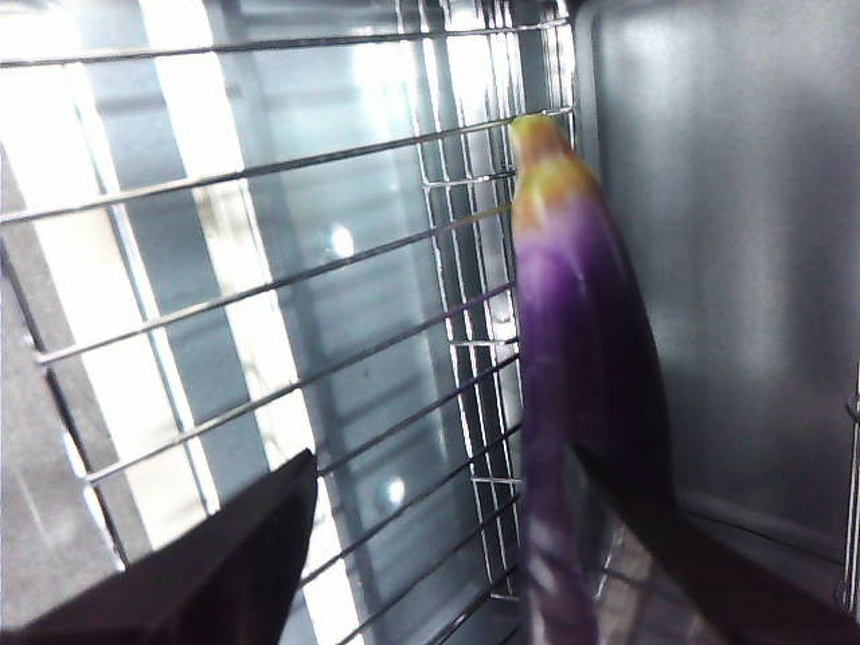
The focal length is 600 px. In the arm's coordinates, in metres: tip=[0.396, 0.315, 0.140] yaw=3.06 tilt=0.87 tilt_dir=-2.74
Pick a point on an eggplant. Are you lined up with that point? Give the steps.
Eggplant: at (586, 403)
Spot straight below the gripper: (201, 407)
Error right in the image ≈ 0.017 m
Error up in the image ≈ 0.013 m
Image right, in the arm's axes = (cos(yaw), sin(yaw)) = (cos(3.06), sin(3.06)) = (-0.997, 0.082)
Image up, in the arm's axes = (-sin(yaw), cos(yaw)) = (-0.082, -0.997)
Move = error right × image right + error up × image up = 0.017 × (-0.997, 0.082) + 0.013 × (-0.082, -0.997) = (-0.018, -0.012) m
Target = tip + move = (0.396, 0.315) + (-0.018, -0.012) = (0.378, 0.303) m
Distance to move = √((-0.018)² + (-0.012)²) = 0.022 m
Lined up (within 0.02 m)? 0.022 ≥ 0.02, so no
